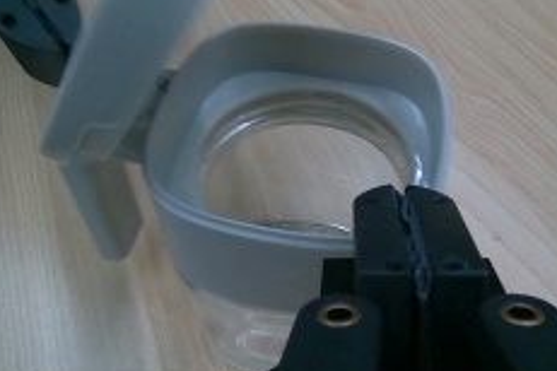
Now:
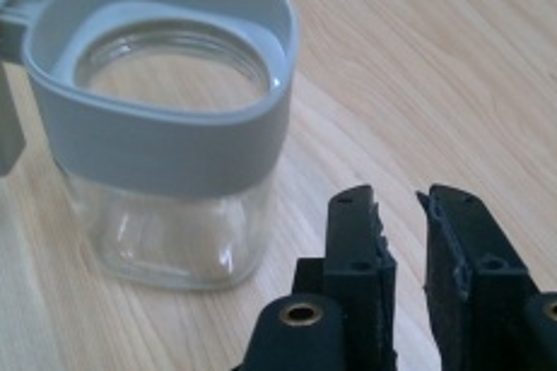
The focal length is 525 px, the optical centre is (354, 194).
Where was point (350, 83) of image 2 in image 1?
[480, 123]
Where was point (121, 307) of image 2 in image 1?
out of view
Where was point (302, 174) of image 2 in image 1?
hidden
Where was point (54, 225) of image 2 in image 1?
[175, 302]
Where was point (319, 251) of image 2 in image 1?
hidden
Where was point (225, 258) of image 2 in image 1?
hidden
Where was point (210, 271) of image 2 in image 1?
hidden
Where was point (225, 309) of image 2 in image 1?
out of view
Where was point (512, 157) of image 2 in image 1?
out of view
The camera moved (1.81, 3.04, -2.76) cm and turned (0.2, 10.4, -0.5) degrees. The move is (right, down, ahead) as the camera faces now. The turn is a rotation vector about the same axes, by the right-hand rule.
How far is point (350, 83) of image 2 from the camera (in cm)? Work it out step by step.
In image 1: (480, 123)
Lens distortion: small
Corrected for the turn = (480, 123) rotated by (-0.2, -10.4, 0.5) degrees = (383, 127)
Disparity in y = 127 - 83 = 44 px
Pixels from centre = 127 - 194 = -67 px
Depth = (focal length * move down - pixels from centre * move ahead) / disparity = (525 * 3.04 - (-67) * (-2.76)) / 44 = (1596 - 184.92) / 44 = 1411.08 / 44 = 32.1 cm
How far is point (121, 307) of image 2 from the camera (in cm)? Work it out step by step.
In image 1: out of view, so can't triangulate
Depth ~ 20.7 cm
